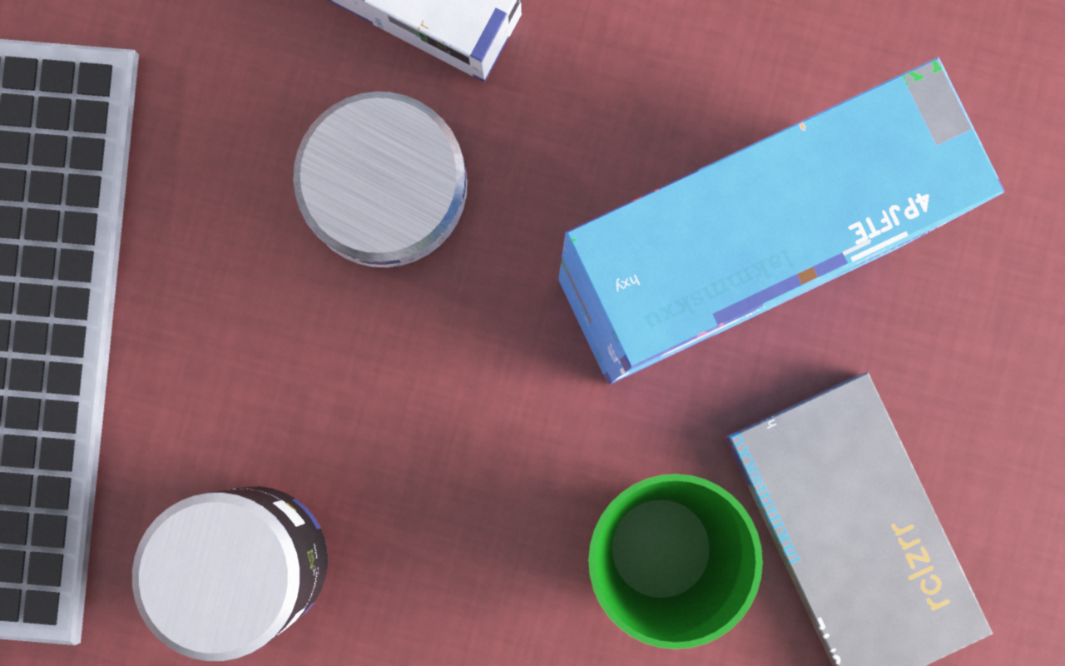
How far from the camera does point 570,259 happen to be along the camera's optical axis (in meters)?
0.69

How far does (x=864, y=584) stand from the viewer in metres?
0.81

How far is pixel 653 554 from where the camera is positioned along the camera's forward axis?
830mm

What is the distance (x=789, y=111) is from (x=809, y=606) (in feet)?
0.82

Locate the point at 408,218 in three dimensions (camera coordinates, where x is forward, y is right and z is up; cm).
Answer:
(81.0, -6.1, 5.6)

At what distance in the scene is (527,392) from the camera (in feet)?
2.75

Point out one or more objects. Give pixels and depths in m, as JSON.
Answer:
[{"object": "box", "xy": [858, 530], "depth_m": 0.815}]

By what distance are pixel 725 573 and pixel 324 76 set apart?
32.4cm

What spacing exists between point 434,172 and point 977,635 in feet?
1.15

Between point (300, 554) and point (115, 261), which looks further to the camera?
point (115, 261)

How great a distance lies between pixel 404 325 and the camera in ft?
2.76

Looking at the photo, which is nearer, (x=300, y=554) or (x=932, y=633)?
(x=300, y=554)

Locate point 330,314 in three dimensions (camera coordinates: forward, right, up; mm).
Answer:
(843, -103, 10)

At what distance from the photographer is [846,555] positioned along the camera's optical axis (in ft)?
2.67

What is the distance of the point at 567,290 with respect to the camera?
80.6cm

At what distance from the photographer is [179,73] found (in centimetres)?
85.1

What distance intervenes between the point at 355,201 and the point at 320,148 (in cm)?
3.2

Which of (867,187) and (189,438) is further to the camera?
(189,438)
